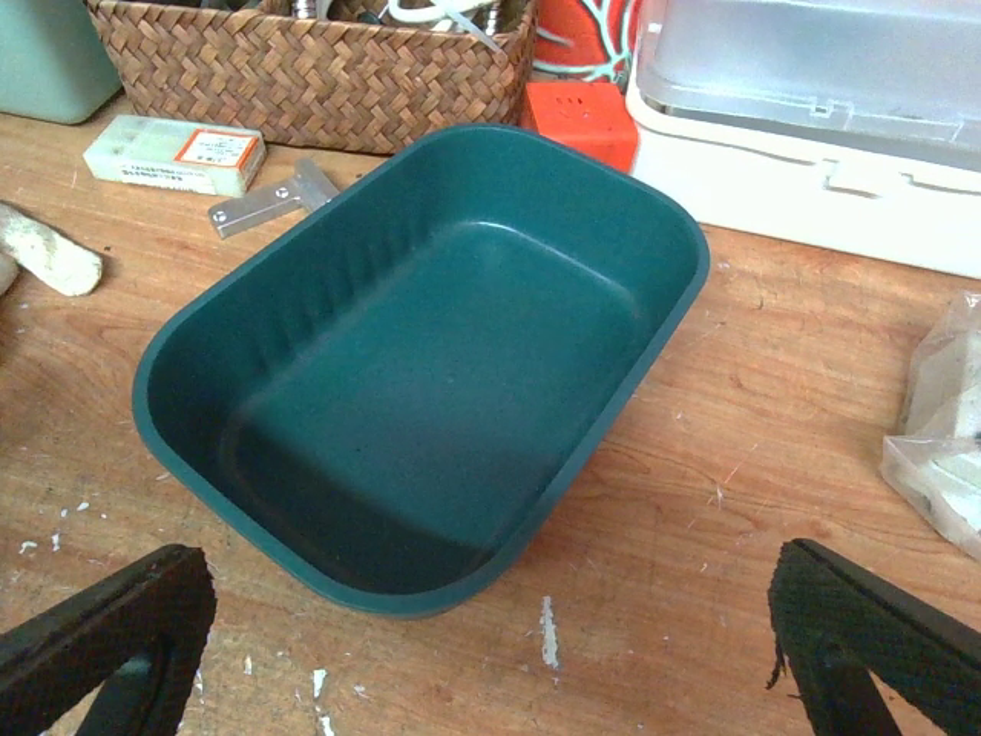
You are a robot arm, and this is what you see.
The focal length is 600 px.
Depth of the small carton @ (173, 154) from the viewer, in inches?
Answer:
Roughly 14in.
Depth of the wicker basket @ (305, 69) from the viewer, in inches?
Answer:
Roughly 14in.
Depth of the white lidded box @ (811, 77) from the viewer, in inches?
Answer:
Roughly 12in.
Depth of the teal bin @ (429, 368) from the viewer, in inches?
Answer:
Roughly 12in.
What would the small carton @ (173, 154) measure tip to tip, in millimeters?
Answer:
Looks like 102mm.
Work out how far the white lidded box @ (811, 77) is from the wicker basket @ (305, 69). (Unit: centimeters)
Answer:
Just about 28cm.
